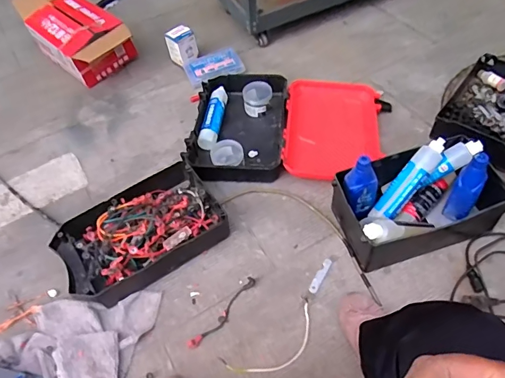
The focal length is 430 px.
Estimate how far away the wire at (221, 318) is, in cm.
89.0
